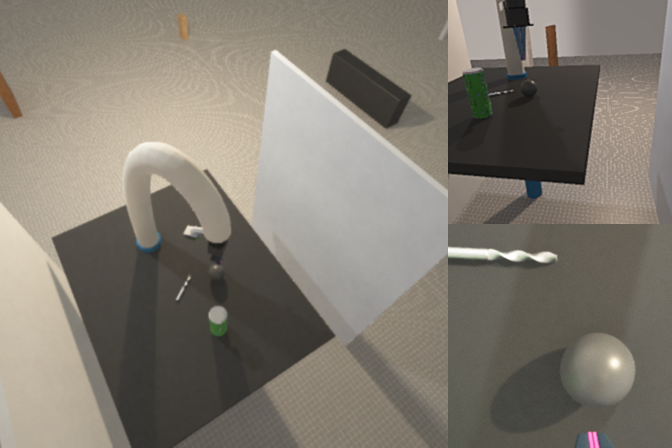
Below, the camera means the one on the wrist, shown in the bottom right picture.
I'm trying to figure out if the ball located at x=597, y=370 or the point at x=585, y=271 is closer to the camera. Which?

the ball located at x=597, y=370

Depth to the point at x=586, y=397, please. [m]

0.224 m

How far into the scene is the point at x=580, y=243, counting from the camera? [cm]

26.1 cm

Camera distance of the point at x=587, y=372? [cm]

21.8 cm

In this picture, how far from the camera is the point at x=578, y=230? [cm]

26.0 cm

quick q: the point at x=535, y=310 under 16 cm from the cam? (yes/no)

no

